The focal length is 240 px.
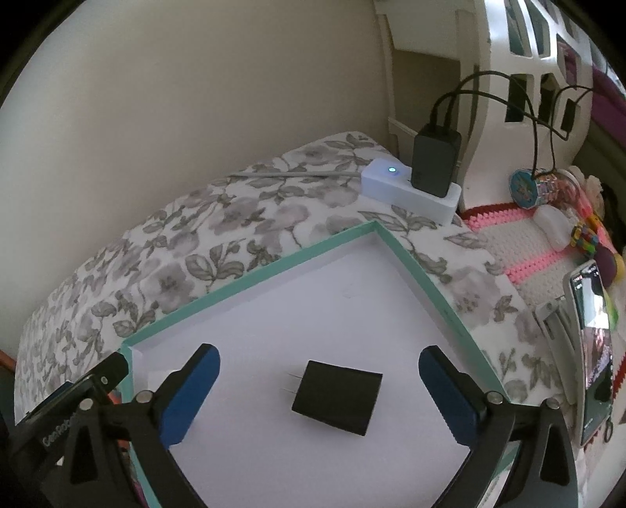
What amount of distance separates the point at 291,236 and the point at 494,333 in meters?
0.223

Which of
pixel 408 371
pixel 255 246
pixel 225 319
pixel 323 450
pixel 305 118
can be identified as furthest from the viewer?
pixel 305 118

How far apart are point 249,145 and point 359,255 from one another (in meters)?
0.316

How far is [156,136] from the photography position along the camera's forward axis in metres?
0.303

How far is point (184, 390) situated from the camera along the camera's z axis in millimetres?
71

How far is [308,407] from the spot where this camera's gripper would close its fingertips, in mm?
49

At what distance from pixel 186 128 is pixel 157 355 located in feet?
1.198

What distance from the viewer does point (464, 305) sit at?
0.596 ft

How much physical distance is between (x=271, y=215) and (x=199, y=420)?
238mm

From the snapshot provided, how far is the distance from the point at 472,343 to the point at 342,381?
0.311 ft

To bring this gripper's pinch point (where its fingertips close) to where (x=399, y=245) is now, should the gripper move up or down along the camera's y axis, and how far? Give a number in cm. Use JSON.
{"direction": "up", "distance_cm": 6.2}

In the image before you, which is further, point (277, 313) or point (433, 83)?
point (433, 83)

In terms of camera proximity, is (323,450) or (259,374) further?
(259,374)

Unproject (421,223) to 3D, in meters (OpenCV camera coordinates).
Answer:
(0.113, -0.057, 0.242)

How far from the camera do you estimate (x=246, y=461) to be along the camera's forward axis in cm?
14.0

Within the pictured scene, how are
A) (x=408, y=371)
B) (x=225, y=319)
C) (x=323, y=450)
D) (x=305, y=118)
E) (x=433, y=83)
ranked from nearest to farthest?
(x=323, y=450), (x=408, y=371), (x=225, y=319), (x=433, y=83), (x=305, y=118)

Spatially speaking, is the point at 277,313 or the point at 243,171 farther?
the point at 243,171

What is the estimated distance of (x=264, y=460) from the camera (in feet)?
0.457

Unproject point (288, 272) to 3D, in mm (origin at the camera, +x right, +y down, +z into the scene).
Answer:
(-26, -3, 217)

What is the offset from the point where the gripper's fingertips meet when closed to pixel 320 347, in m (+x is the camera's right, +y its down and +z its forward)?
(0.001, 0.020, 0.056)

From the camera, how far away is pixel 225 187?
0.351 m

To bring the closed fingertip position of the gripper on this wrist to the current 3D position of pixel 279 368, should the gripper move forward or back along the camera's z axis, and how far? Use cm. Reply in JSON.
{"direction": "forward", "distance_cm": 5.1}

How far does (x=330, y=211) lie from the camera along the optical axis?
0.890ft

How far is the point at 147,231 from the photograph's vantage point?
33.9cm

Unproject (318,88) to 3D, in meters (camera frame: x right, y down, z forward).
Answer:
(0.002, -0.340, 0.340)

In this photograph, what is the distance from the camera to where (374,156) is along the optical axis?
0.328 meters

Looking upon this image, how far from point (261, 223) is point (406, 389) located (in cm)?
23.5
